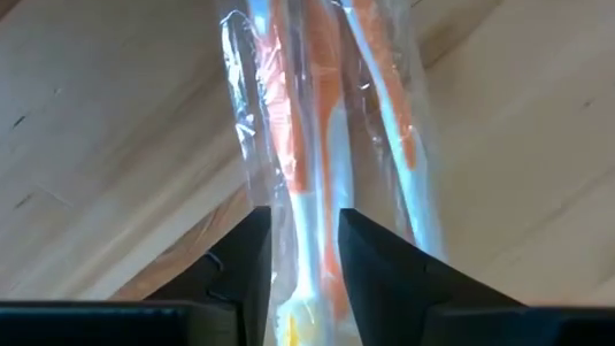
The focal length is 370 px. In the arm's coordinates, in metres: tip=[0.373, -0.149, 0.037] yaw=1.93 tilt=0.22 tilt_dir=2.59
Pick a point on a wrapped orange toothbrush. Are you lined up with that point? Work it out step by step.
Wrapped orange toothbrush: pixel (294, 147)
Spot straight below the gripper: (293, 210)
Error right in the image ≈ 0.000 m
Error up in the image ≈ 0.021 m
Image right, in the arm's axes = (cos(yaw), sin(yaw)) = (cos(1.93), sin(1.93)) = (-0.352, 0.936)
Image up, in the arm's axes = (-sin(yaw), cos(yaw)) = (-0.936, -0.352)
Move = error right × image right + error up × image up = 0.000 × (-0.352, 0.936) + 0.021 × (-0.936, -0.352) = (-0.020, -0.007) m
New position = tip + move = (0.373, -0.149) + (-0.020, -0.007) = (0.353, -0.156) m
Distance to move = √((-0.020)² + (-0.007)²) = 0.021 m
Lined up (within 0.02 m)? 0.021 ≥ 0.02, so no
